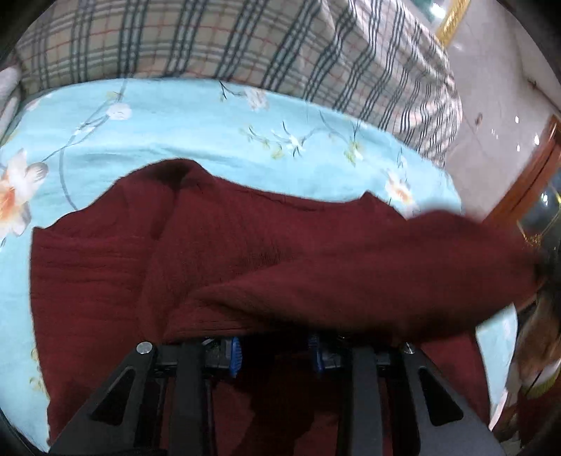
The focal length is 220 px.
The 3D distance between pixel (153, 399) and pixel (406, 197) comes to 45.0 centimeters.
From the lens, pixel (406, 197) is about 36.1 centimeters away.
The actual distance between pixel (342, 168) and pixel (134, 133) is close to 28.7 centimeters.
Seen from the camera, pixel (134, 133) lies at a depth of 17.6 centimeters.
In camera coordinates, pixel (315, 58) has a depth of 25.9 centimeters.
